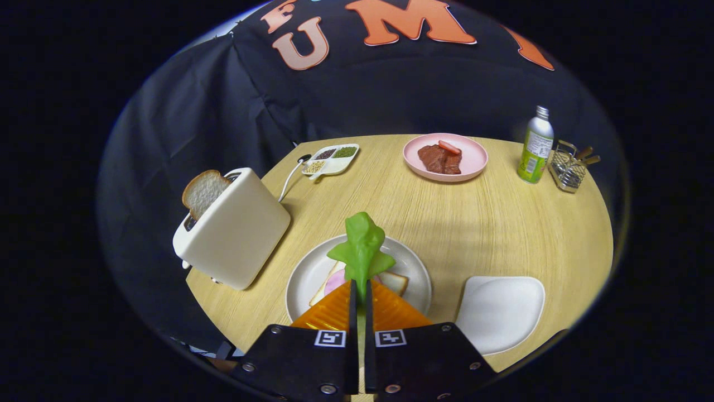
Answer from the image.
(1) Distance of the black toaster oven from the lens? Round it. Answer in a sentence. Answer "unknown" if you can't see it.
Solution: unknown
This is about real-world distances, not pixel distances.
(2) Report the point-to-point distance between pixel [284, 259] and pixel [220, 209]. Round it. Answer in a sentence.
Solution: I'd say 6 inches.
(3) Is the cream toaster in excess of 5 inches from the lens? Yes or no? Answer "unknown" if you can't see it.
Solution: Yes
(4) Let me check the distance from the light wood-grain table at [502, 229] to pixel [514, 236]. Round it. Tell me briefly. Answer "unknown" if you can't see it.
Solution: Somewhere around 1 inch.
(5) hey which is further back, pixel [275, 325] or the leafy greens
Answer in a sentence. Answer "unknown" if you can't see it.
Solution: The leafy greens are the farther one.
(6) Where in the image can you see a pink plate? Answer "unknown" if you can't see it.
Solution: [471, 159]
